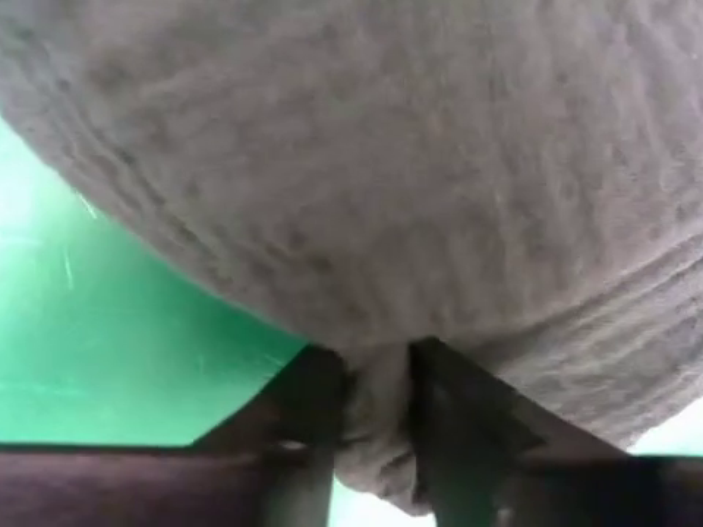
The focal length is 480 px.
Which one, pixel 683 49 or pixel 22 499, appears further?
pixel 683 49

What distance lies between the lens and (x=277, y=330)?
0.356ft

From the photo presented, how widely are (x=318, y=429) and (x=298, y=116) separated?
0.203ft

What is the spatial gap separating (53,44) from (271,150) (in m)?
0.043

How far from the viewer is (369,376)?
0.345 ft

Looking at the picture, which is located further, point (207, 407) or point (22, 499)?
point (207, 407)

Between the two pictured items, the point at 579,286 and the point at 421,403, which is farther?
the point at 579,286

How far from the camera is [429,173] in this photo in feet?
0.346

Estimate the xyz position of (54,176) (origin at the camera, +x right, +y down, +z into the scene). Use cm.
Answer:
(-5.8, -1.7, 8.8)

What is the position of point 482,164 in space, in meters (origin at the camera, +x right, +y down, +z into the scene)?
(0.029, -0.022, 0.108)

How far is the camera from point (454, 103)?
0.102m

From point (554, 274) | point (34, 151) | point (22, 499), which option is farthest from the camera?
point (554, 274)

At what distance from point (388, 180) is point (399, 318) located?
0.104 ft

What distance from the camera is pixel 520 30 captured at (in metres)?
0.101

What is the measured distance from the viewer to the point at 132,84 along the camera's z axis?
85mm

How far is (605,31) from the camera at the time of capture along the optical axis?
107mm

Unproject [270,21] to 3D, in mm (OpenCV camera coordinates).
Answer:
(-15, -45, 88)

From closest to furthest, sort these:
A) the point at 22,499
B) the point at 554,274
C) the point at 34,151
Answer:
1. the point at 22,499
2. the point at 34,151
3. the point at 554,274

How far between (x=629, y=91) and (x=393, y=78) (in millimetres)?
56

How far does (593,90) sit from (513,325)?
0.186ft

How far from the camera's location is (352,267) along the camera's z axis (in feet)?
0.351

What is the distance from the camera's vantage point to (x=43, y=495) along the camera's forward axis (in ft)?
0.112

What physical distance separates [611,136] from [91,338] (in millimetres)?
124
